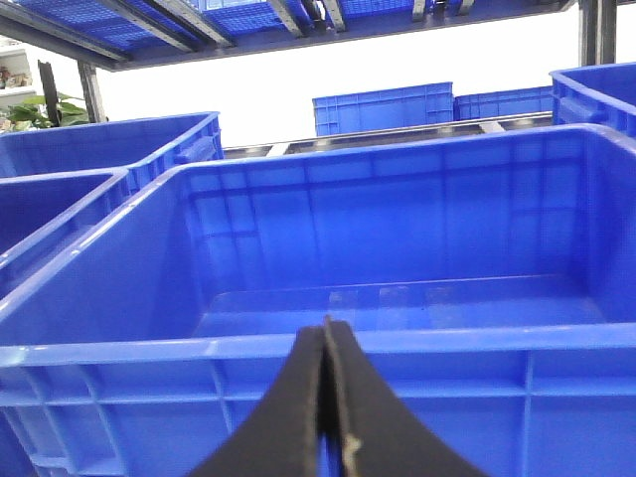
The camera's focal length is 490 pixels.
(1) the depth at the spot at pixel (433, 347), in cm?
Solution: About 20.5 cm
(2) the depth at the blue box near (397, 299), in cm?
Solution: About 52.1 cm
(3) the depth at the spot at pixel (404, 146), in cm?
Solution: About 48.5 cm
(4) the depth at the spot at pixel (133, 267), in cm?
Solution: About 41.3 cm
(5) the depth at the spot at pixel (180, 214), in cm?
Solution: About 51.1 cm
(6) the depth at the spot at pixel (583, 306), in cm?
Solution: About 47.2 cm
